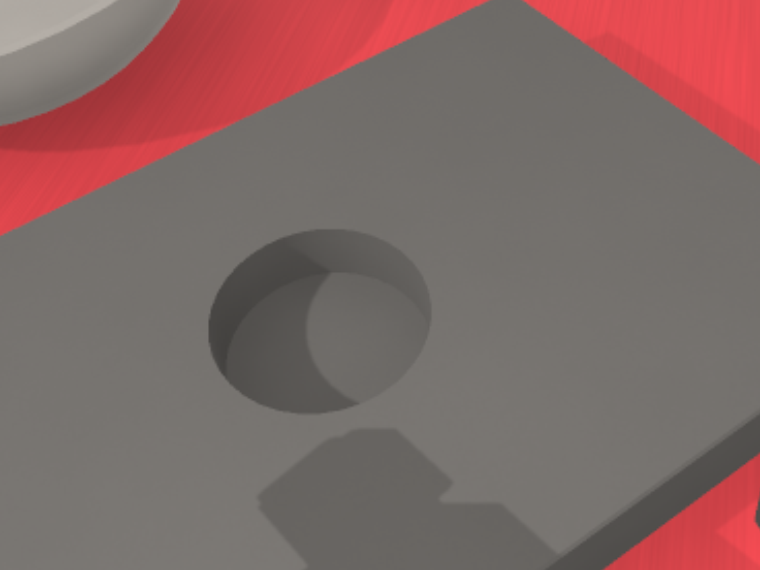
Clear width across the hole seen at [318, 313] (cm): 3.9
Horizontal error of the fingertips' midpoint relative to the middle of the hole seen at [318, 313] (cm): 4.6
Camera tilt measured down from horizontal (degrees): 53
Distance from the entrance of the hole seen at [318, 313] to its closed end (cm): 1.4
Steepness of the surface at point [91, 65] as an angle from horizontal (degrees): 58
